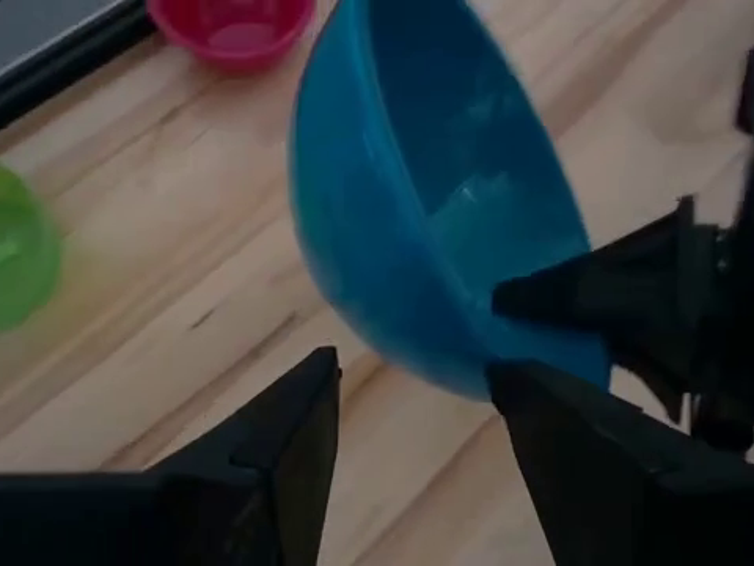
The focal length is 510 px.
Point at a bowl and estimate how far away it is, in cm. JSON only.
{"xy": [239, 33], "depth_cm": 39.5}
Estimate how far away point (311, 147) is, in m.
0.136
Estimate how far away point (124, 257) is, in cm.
35.1
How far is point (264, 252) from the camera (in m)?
0.364
